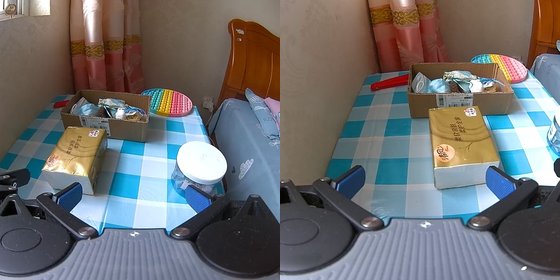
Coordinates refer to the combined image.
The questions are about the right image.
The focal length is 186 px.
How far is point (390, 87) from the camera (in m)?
0.526
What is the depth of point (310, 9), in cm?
24.9
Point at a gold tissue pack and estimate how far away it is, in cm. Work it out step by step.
Location: (461, 144)
Edges: (431, 149), (494, 144)
Apparent size = sqrt((494 - 431)^2 + (149 - 144)^2) = 63 px
Real size ≈ 9.5 cm
Distance from the camera = focal length * real size / apparent size = 186 * 9.5 / 63 = 28.0 cm
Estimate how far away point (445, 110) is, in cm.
33.1
